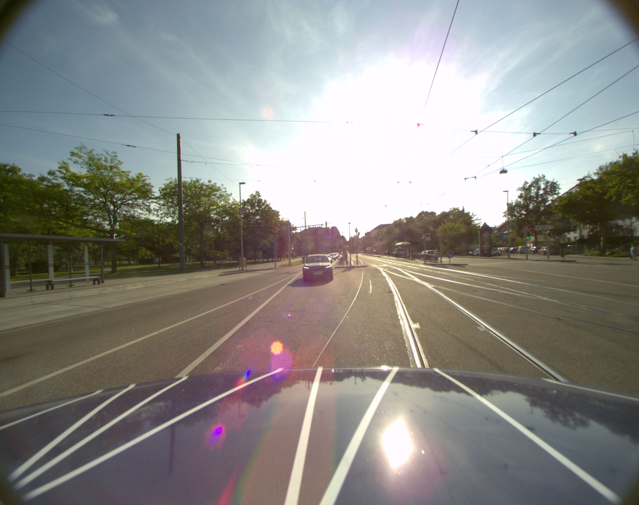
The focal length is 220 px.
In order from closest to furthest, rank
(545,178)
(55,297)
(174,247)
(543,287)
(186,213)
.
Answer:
(543,287) → (55,297) → (186,213) → (174,247) → (545,178)

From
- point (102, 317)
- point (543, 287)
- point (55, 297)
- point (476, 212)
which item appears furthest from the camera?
point (476, 212)

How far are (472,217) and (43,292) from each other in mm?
81685

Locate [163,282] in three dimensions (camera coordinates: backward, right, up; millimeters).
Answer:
(-13493, -9482, -1653)

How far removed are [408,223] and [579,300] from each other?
6599 cm

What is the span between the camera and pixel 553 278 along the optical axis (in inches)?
414

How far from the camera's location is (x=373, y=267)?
21348mm

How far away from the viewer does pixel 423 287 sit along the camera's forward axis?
31.3ft

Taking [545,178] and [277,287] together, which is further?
[545,178]

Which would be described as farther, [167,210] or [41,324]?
[167,210]

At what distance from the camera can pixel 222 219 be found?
95.6ft

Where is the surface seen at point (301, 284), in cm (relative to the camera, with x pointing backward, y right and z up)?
(-1276, -109, -165)

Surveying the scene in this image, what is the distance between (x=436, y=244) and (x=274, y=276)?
5002 cm

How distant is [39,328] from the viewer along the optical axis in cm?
594

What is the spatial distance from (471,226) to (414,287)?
47043 mm

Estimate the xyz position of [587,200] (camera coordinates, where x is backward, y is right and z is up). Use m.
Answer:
(-28.94, 34.36, 7.05)

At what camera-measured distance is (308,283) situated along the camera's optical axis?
41.4ft

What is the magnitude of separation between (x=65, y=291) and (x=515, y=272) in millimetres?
23827

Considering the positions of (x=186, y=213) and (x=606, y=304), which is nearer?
(x=606, y=304)

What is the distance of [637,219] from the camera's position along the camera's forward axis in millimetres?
35731

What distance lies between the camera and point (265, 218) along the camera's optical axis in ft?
119

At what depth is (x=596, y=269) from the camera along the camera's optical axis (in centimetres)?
1297

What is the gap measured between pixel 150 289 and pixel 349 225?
17.9 m
